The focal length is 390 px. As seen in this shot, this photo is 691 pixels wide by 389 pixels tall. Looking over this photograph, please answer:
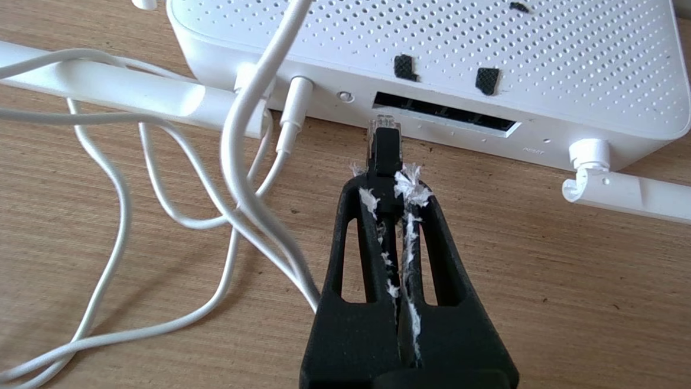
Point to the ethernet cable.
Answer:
(384, 146)

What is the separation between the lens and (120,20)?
7.07 inches

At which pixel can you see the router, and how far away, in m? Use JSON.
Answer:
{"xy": [564, 62], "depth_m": 0.147}

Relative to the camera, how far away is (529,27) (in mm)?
150

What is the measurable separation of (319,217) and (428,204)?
61mm

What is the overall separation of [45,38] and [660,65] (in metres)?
0.261

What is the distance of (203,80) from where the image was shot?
16.1 cm

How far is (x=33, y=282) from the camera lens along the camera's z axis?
5.40 inches

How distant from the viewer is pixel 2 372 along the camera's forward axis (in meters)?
0.126

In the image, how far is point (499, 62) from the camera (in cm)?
14.3

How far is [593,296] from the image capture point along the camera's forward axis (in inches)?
6.05

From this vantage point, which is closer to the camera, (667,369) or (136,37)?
(667,369)

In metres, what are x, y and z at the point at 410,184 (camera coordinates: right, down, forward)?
(0.018, -0.003, 0.108)

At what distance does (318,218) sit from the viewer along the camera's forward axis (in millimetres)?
156

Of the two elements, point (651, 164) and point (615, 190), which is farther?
point (651, 164)

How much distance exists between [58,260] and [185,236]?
0.045 m

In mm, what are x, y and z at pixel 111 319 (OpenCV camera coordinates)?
(-82, 44, 135)

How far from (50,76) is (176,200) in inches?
2.33
